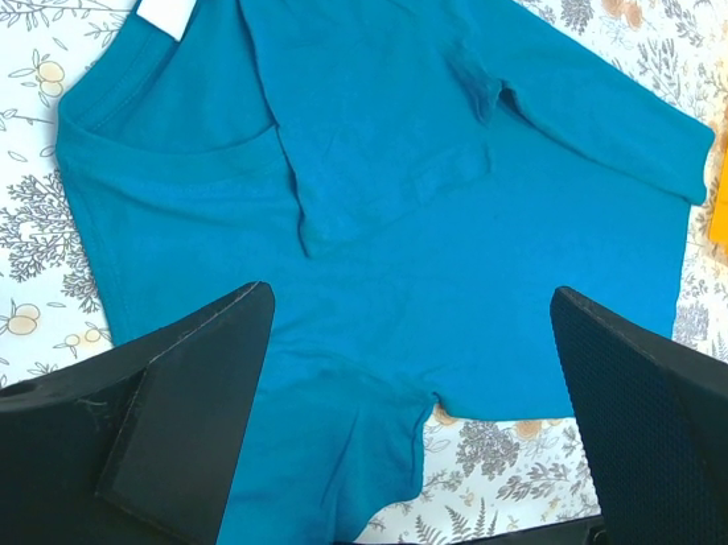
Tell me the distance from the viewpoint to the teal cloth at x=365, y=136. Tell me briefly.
34.2 centimetres from the camera.
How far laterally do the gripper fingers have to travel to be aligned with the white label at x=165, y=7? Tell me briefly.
Around 12.6 centimetres to the left.
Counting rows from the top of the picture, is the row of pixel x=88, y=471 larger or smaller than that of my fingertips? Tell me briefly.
The row number is larger for pixel x=88, y=471.
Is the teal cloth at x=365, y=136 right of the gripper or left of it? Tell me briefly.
left
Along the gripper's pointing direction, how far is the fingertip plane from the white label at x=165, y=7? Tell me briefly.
About 17.4 centimetres, forward only.
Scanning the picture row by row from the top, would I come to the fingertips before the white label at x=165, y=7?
No.
